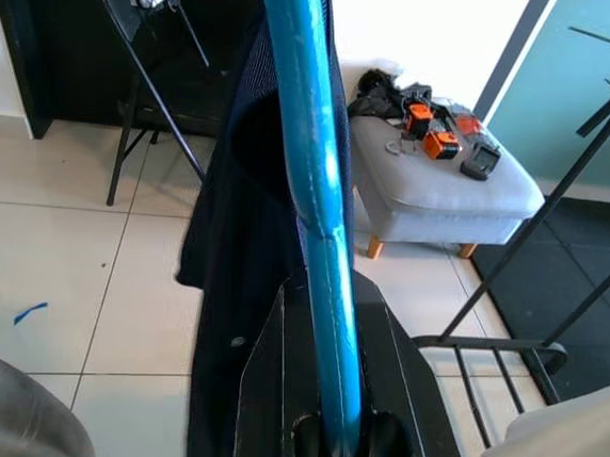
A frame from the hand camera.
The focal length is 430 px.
Query: Using depth, how far is the surface at (281, 42) from the surface at (311, 51) (cm)?
Result: 0.4 centimeters
Query: What distance is the surface at (281, 42) from the camera at (cm)?
Result: 5.6 centimeters
Query: Okay, how far behind the surface at (495, 272) does the surface at (481, 168) sit (cm)?
Result: 32.4 centimeters
Query: Estimate the distance between the camera and the surface at (424, 428). (in cm)
Result: 6.4 centimeters
Query: Range to the surface at (306, 368) (cm)?
Result: 7.0 centimeters
Query: Give an estimate of the distance between the surface at (421, 139) and the surface at (481, 168). (in cm)
Result: 20.3 centimeters
Query: What's the camera's distance to the surface at (311, 51) (cm)?
Result: 5.6 centimeters
